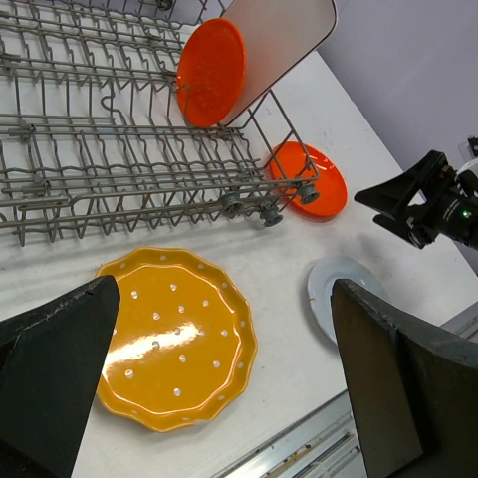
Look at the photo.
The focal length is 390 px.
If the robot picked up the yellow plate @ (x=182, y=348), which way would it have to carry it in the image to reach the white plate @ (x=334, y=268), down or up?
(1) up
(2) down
1
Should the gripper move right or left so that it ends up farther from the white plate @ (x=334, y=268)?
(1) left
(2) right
1
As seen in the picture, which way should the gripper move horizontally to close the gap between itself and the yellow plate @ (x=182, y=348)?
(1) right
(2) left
2
